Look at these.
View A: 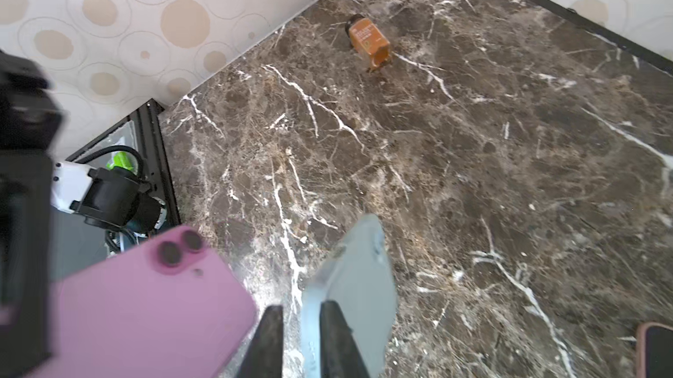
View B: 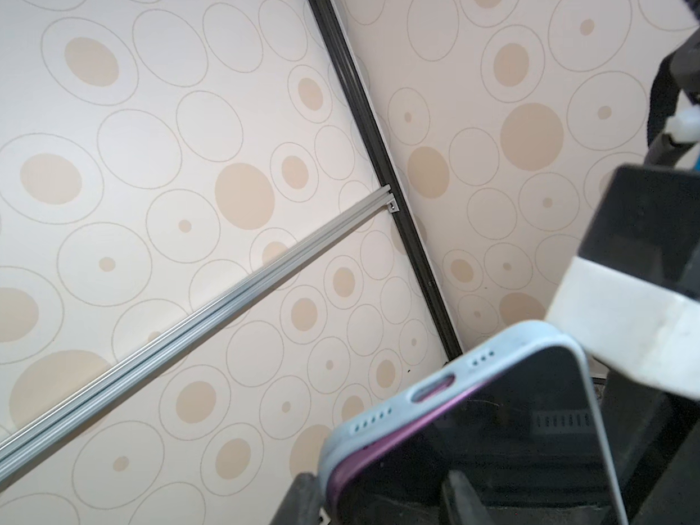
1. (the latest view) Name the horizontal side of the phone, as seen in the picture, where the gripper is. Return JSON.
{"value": "left"}
